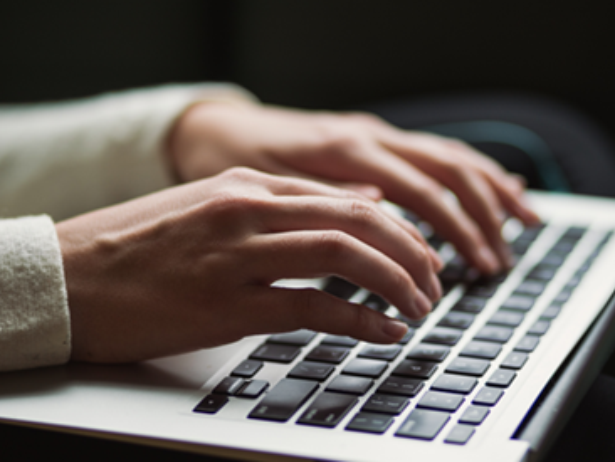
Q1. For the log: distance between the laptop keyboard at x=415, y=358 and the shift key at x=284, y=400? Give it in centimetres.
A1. 6.9 centimetres or so.

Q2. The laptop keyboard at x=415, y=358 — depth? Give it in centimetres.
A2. 47.9 centimetres.

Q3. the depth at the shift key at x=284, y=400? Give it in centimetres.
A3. Somewhere near 44.2 centimetres.

